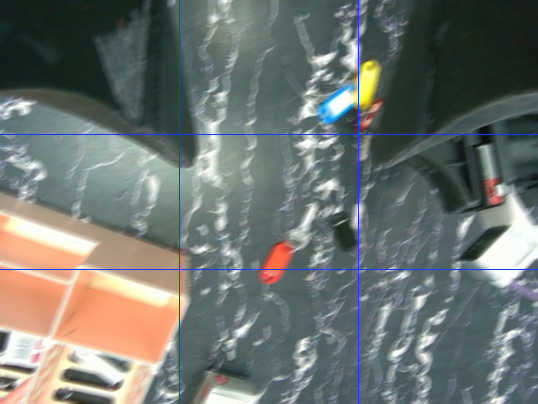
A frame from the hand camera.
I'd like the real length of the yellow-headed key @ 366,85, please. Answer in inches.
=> 2.0
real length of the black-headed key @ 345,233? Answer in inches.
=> 1.9
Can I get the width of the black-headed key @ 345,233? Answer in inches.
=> 0.9
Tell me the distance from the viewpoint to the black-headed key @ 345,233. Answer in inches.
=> 14.5
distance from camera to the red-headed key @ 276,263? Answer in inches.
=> 14.1
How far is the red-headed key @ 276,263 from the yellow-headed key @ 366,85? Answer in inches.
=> 8.2
